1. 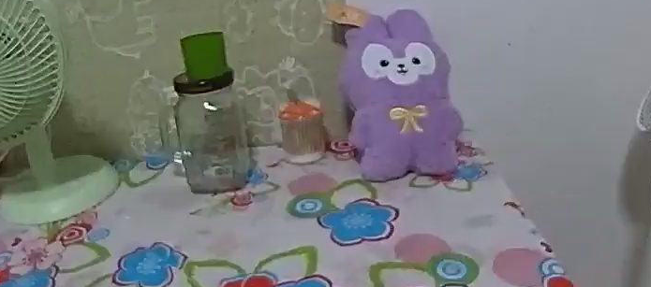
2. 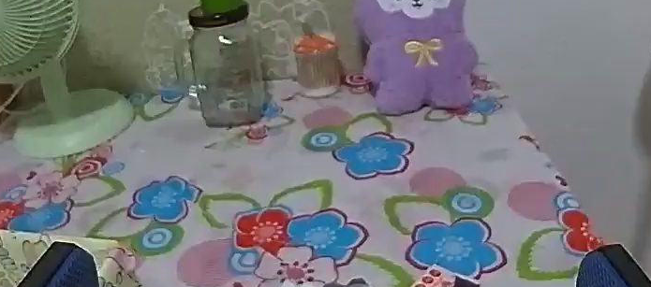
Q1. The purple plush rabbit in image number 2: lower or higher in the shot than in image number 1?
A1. Higher

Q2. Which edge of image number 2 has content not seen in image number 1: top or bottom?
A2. Bottom

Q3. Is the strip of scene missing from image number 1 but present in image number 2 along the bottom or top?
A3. Bottom

